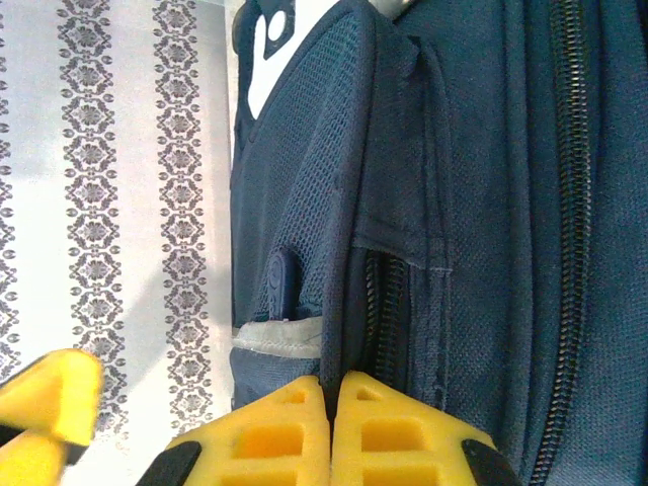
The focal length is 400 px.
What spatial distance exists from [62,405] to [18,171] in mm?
497

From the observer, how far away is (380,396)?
7.9 centimetres

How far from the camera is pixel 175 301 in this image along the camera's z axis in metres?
0.67

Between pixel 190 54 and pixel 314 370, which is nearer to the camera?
pixel 314 370

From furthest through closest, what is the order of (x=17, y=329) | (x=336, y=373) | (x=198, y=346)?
(x=198, y=346) > (x=17, y=329) > (x=336, y=373)

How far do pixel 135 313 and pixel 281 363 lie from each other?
61.2 cm

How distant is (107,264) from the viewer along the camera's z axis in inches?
24.43

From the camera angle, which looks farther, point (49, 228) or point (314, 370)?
point (49, 228)

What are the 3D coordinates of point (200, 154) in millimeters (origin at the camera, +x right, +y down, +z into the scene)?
(-213, -161, 688)

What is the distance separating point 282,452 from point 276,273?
51 mm

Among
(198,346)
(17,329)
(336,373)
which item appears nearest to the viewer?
(336,373)

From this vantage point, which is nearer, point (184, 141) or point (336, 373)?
point (336, 373)

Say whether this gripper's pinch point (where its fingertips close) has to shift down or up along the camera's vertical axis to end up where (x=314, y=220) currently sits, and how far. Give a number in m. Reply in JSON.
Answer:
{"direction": "up", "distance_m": 0.042}

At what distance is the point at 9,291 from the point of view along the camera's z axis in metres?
0.56

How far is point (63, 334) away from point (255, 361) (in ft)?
1.99

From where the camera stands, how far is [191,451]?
0.200 ft

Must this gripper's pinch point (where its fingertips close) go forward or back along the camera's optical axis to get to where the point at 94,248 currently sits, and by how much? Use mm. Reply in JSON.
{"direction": "forward", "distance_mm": 519}

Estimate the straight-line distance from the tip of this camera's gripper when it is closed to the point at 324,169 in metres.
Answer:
0.06

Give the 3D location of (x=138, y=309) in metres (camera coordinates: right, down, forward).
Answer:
(-0.301, 0.100, 0.641)

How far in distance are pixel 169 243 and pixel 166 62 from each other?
303 millimetres

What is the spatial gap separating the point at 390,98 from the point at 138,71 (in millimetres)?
673

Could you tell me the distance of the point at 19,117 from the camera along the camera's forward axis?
0.57 m

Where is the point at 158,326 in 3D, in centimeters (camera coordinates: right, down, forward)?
(-27.4, 13.1, 65.5)

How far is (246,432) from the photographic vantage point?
0.07 meters

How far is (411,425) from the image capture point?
7.0cm

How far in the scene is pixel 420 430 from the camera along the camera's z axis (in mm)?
68

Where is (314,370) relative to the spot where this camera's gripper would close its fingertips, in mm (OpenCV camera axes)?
(-3, -6, 1)
